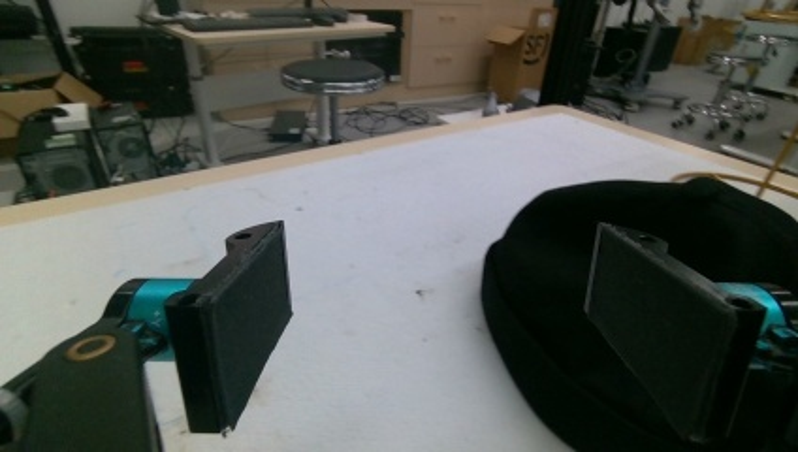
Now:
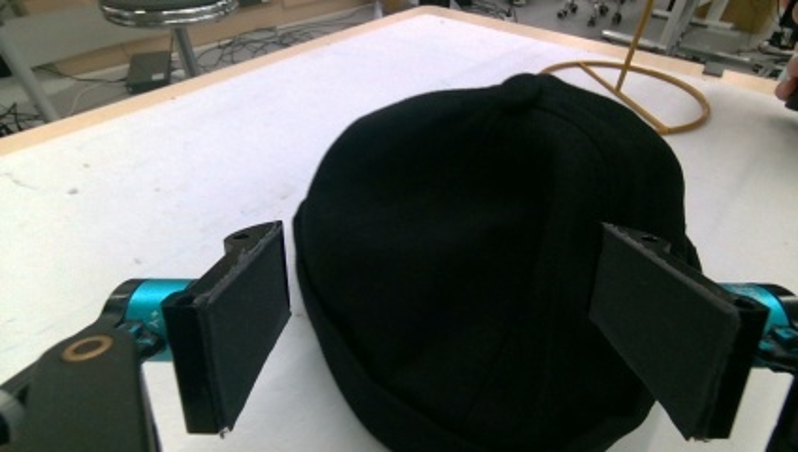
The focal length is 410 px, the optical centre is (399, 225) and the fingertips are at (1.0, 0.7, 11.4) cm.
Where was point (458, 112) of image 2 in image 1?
[646, 196]
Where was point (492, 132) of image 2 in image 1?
[674, 215]
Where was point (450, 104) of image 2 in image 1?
[639, 190]
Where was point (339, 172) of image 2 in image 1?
[533, 226]
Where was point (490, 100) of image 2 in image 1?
[675, 191]
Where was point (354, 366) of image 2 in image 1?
[546, 363]
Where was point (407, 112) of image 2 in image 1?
[598, 190]
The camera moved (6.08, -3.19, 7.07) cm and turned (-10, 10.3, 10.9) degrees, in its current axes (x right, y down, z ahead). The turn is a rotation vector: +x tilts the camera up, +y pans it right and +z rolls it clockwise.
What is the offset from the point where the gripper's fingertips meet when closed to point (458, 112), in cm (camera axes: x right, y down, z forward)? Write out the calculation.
In image 1: (646, 196)
Lens distortion: small
With the camera's turn undone = (646, 196) rotated by (10, -10.3, -10.9) degrees = (546, 90)
Disparity in x = 546 − 458 = 88 px
Pixels from centre = 546 − 399 = 147 px
Depth = (focal length × move right − pixels from centre × move ahead) / disparity = (410 × 6.08 − 147 × 7.07) / 88 = (2492.8 − 1039.29) / 88 = 1453.51 / 88 = 16.5 cm
Right of the camera = (x − centre x) × depth / focal length = (458 − 399) × 16.5 / 410 = 2.4 cm
Down from the camera = (y − centre y) × depth / focal length = (112 − 225) × 16.5 / 410 = -4.5 cm
From the fingertips = (right, down, depth) − fingertips = (2.4, -4.5, 16.5) − (1.0, 0.7, 11.4) = (1.4, -5.2, 5.1) cm
Is that point where the fingertips would close? no
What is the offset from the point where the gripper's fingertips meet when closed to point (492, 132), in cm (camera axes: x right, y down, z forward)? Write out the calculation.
In image 1: (674, 215)
Lens distortion: small
With the camera's turn undone = (674, 215) rotated by (10, -10.3, -10.9) degrees = (571, 105)
Disparity in x = 571 − 492 = 79 px
Pixels from centre = 571 − 399 = 172 px
Depth = (focal length × move right − pixels from centre × move ahead) / disparity = (410 × 6.08 − 172 × 7.07) / 79 = (2492.8 − 1216.04) / 79 = 1276.76 / 79 = 16.2 cm
Right of the camera = (x − centre x) × depth / focal length = (492 − 399) × 16.2 / 410 = 3.7 cm
Down from the camera = (y − centre y) × depth / focal length = (132 − 225) × 16.2 / 410 = -3.7 cm
From the fingertips = (right, down, depth) − fingertips = (3.7, -3.7, 16.2) − (1.0, 0.7, 11.4) = (2.7, -4.4, 4.8) cm
Is that point where the fingertips would close? no
